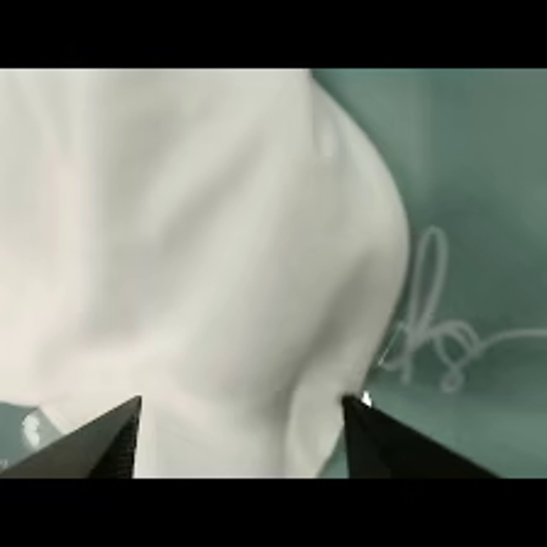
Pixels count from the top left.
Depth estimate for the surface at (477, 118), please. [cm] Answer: 11.1 cm
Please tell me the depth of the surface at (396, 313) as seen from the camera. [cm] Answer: 14.7 cm
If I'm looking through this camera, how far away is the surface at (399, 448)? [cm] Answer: 15.1 cm
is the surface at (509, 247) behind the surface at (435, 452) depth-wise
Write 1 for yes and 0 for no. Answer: 0
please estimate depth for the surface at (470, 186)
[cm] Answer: 11.7 cm
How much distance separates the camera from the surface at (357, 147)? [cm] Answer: 13.2 cm
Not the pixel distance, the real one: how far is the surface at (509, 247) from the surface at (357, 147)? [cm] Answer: 4.1 cm
